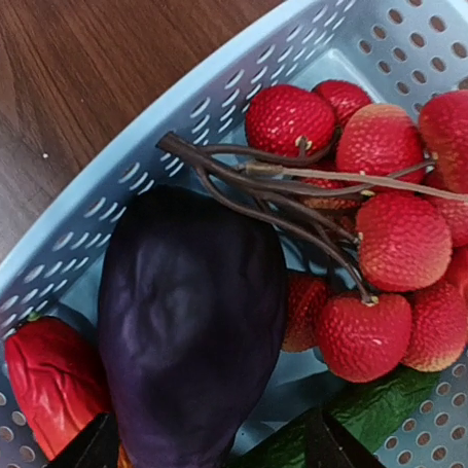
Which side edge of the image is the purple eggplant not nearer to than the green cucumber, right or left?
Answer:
right
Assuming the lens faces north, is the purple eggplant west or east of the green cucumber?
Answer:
west
